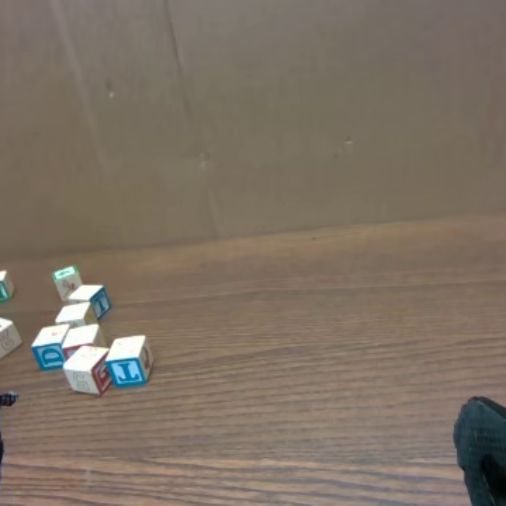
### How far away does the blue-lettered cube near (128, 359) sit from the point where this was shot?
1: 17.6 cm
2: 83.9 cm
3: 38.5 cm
3

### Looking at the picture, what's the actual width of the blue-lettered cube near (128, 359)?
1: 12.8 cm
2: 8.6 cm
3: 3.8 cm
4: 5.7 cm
3

